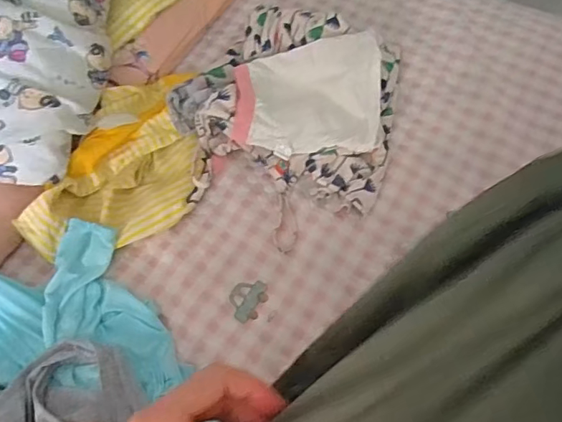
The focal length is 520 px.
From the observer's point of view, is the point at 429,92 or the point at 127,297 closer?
the point at 127,297

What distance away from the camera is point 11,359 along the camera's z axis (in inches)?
21.76

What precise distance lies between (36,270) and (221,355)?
24.7cm

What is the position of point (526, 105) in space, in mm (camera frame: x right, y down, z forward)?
(318, -137, 663)

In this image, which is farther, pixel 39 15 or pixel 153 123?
pixel 153 123

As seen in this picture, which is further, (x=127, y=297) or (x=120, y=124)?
(x=120, y=124)

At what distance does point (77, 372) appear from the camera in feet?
1.739

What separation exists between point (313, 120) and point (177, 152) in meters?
0.177

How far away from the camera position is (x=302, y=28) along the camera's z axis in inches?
27.56

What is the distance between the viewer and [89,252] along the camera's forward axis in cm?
59.8

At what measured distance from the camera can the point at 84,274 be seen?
59.1cm

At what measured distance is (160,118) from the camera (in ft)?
2.207

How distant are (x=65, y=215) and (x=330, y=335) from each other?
0.423m

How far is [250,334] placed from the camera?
1.822 feet

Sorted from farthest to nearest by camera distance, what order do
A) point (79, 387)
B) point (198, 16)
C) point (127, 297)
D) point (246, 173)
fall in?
point (198, 16), point (246, 173), point (127, 297), point (79, 387)

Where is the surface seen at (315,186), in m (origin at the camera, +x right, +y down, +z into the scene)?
(0.042, -0.029, 0.620)

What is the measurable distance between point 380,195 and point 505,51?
29.0 cm

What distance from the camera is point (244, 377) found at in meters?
0.284

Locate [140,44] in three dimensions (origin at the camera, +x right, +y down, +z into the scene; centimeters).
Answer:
(-18.7, -22.1, 70.1)

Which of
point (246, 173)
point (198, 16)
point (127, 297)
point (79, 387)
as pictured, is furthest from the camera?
point (198, 16)

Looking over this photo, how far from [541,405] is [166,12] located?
667mm

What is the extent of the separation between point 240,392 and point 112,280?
362mm

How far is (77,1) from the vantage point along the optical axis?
621mm
